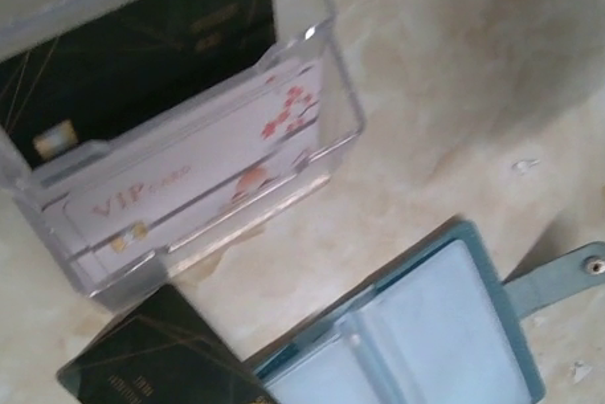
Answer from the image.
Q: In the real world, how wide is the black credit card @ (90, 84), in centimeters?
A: 3.0
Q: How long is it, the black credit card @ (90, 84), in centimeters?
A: 8.1
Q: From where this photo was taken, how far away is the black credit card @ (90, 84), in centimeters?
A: 13.6
